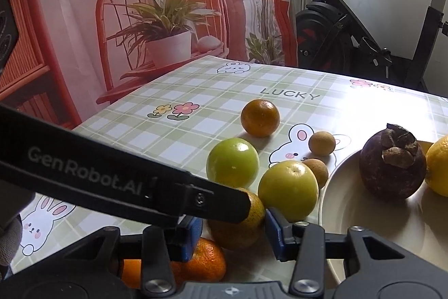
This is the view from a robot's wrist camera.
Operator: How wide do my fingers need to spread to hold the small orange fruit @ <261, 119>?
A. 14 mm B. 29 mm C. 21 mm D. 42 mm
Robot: D
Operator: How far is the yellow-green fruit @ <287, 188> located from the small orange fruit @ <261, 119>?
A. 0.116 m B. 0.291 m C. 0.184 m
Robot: A
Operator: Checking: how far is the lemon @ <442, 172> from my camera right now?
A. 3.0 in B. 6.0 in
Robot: B
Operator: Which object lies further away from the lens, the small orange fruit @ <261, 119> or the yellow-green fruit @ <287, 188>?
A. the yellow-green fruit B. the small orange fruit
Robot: B
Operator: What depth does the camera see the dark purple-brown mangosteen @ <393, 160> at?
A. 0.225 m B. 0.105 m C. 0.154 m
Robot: C
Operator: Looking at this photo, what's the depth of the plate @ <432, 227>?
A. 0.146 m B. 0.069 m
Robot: A
